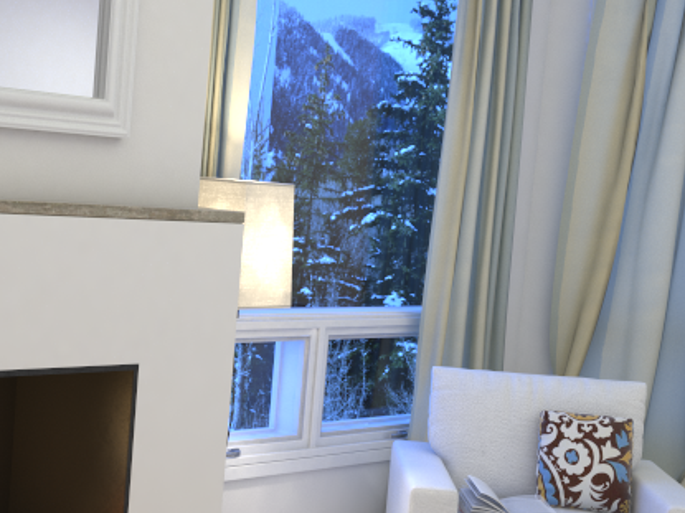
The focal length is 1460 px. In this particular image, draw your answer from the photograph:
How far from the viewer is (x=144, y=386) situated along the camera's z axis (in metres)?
3.28

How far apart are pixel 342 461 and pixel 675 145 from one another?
1.58m

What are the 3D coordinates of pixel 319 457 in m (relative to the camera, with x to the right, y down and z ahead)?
(-0.07, 0.61, 4.44)

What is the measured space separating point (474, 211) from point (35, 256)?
2.01 metres

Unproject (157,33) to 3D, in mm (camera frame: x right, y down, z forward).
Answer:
(-422, -508, 3339)

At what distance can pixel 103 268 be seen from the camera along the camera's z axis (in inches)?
125

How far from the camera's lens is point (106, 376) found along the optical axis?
3.34 meters

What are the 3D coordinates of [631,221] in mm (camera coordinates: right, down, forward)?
(987, -117, 5059)

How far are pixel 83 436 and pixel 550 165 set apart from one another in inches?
90.4

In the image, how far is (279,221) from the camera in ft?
12.2

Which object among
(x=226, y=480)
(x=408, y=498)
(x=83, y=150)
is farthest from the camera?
(x=226, y=480)

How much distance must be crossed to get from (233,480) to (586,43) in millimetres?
2009

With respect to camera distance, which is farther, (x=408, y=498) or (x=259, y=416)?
(x=259, y=416)

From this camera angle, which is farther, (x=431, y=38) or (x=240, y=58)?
(x=431, y=38)

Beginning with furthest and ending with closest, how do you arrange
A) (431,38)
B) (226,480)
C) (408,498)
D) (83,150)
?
1. (431,38)
2. (226,480)
3. (408,498)
4. (83,150)

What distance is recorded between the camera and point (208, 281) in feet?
11.1

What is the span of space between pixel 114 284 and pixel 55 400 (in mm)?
437

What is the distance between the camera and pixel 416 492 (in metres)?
3.79

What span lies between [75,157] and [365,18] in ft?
5.12

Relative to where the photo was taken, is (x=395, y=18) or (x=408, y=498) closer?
(x=408, y=498)

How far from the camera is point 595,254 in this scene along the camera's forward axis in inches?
198

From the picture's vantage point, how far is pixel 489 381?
426cm

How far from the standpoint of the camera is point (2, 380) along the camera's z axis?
139 inches
